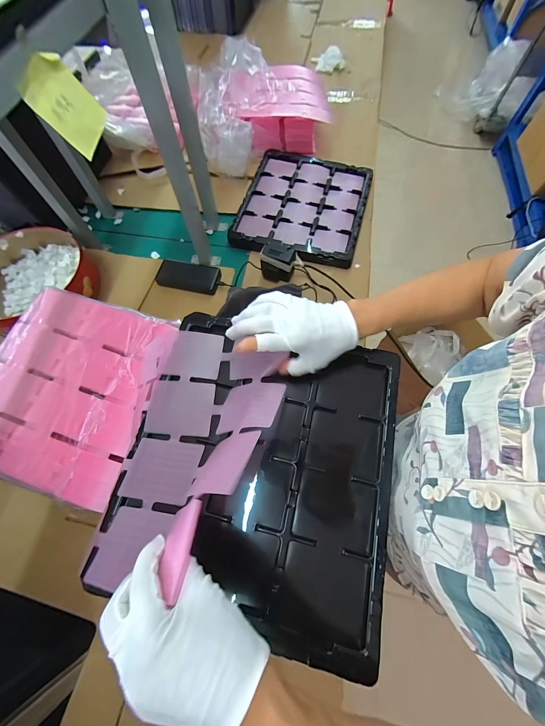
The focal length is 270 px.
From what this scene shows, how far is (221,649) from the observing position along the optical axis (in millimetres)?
184

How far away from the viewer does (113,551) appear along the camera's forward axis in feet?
0.933

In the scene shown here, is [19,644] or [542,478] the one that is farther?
[19,644]

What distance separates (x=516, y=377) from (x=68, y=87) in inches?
20.97

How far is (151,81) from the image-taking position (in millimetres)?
405

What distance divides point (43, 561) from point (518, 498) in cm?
76.9

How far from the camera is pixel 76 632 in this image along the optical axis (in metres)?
0.427

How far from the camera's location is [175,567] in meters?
0.229

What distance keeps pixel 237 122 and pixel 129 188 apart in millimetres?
377

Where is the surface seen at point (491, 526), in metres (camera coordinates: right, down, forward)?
(0.151, 0.113, 0.188)

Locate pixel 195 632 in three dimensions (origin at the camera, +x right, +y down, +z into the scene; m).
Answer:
(-0.052, 0.184, 0.185)

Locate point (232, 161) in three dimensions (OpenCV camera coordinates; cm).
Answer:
(-11.2, -56.0, 75.5)

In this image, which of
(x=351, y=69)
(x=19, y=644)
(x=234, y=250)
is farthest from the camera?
(x=351, y=69)

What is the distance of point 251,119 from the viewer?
77.5cm

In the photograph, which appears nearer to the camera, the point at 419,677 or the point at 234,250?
the point at 419,677

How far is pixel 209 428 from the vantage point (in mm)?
364

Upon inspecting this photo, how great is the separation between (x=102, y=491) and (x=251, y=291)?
46.1cm

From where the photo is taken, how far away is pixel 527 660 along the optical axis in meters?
0.166

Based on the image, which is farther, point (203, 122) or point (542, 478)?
point (203, 122)

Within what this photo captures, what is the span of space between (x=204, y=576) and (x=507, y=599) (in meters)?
0.211

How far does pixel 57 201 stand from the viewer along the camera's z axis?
0.625 meters

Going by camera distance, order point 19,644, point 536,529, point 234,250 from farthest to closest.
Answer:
point 234,250 > point 19,644 > point 536,529

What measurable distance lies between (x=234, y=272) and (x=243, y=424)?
500 millimetres
